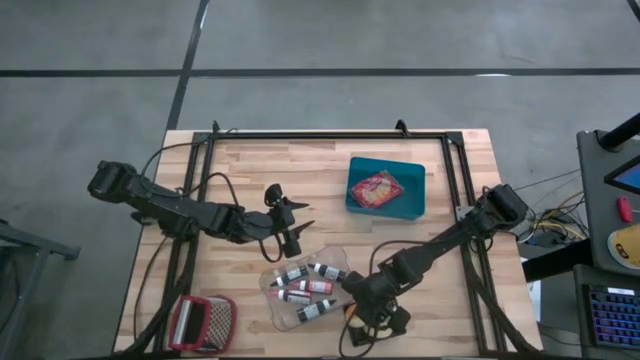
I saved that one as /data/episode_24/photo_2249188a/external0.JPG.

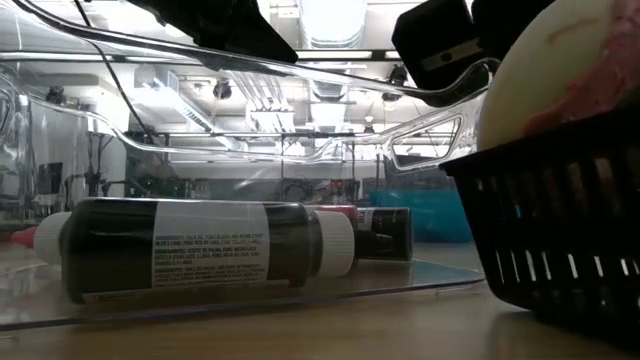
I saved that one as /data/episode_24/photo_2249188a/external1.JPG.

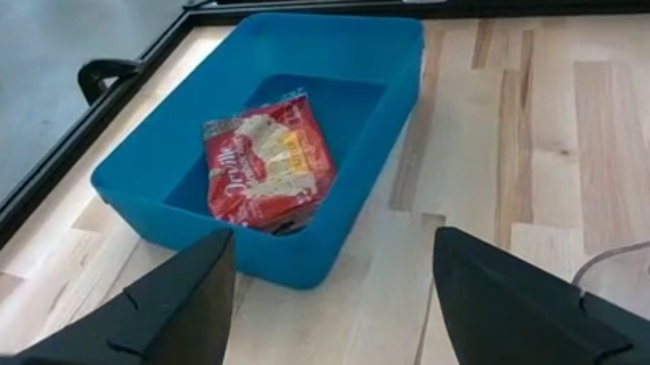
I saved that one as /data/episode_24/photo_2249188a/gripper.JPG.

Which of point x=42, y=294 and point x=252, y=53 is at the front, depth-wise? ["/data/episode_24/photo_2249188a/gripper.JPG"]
Point x=42, y=294.

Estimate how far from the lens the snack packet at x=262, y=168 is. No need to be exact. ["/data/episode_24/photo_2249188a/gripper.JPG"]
Roughly 41 cm.

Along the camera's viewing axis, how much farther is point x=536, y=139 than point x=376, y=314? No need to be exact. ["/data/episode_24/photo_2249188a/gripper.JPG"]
Roughly 8 cm.

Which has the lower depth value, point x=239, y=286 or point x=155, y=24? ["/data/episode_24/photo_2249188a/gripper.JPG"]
Point x=239, y=286.

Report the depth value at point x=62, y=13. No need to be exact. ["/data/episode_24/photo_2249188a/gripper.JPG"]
Roughly 303 cm.

